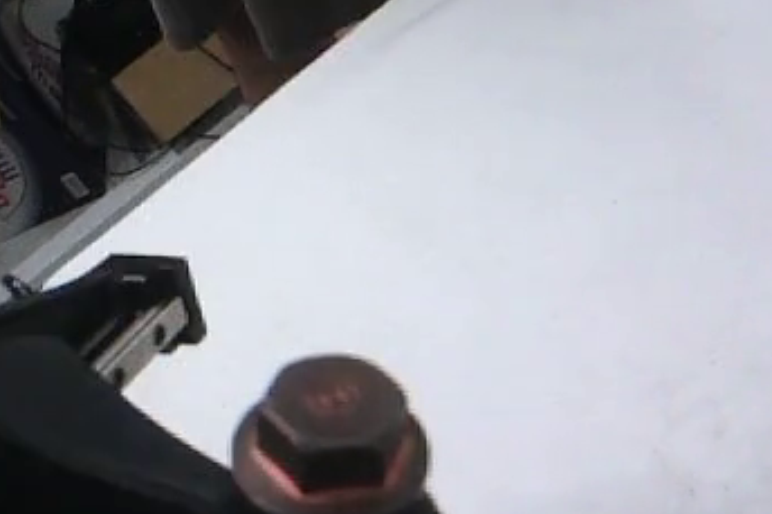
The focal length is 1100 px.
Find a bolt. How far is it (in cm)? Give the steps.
Position in the image: (333, 454)
Edge pixels: (236, 442), (425, 442)
Span in pixels = 425 - 236 = 189 px
Actual span ≈ 2.0 cm
Distance from the camera = focal length × actual span / span in pixels = 1100 × 2.0 / 189 = 11.6 cm
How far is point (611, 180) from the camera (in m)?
0.579
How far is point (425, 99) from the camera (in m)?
0.685
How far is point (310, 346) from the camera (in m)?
0.598
